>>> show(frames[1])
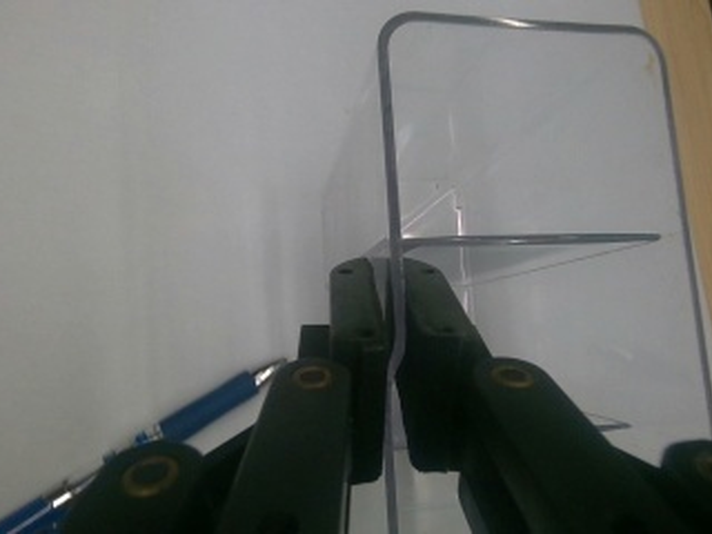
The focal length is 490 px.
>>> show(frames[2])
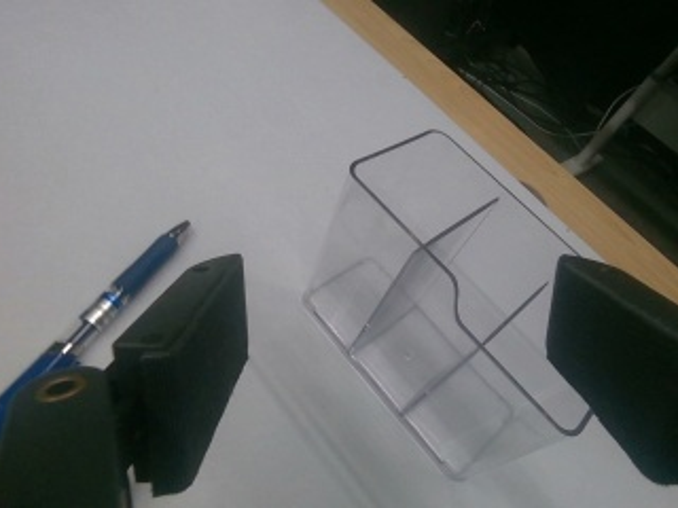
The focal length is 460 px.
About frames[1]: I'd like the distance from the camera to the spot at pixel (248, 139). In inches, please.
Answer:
8.7 inches.
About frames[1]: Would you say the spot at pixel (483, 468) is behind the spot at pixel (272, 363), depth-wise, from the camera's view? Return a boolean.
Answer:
False
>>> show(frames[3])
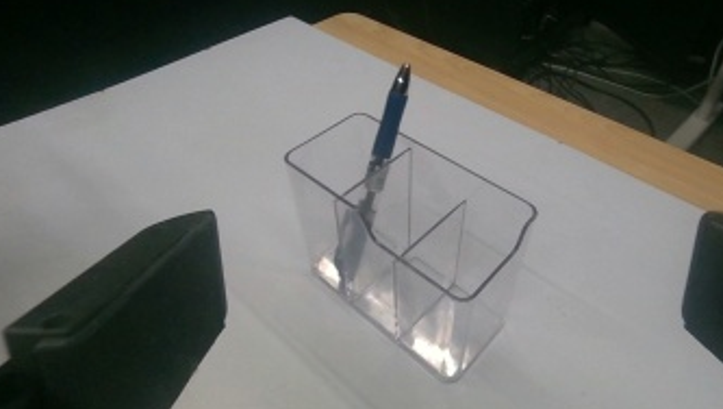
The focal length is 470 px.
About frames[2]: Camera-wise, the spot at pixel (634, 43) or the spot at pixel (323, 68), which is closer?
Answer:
The spot at pixel (323, 68).
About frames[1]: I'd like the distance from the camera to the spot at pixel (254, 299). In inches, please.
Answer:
8.2 inches.
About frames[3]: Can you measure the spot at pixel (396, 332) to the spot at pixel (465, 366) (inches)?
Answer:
1.8 inches.
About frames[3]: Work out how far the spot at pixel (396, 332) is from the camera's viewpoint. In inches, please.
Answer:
11.1 inches.
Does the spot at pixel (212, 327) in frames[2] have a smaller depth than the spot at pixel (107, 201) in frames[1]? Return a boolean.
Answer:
True
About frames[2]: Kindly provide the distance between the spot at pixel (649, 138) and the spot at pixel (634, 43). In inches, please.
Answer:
12.2 inches.
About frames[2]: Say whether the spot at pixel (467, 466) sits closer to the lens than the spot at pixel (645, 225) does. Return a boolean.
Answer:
True
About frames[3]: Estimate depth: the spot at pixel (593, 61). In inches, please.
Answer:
73.6 inches.
